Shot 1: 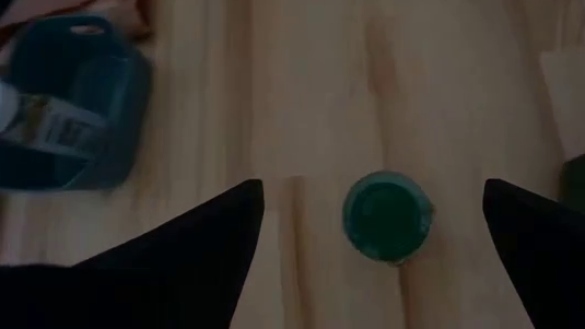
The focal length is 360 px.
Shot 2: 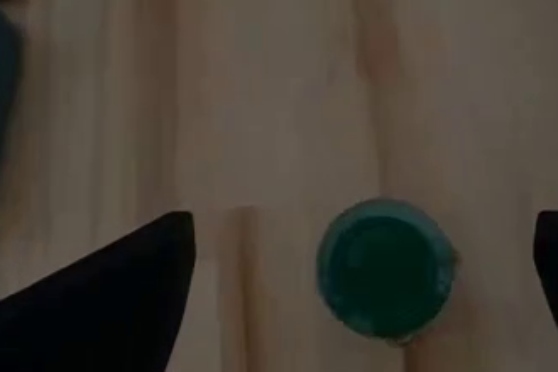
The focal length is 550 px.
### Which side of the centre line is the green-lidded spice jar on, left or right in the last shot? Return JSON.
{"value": "right"}

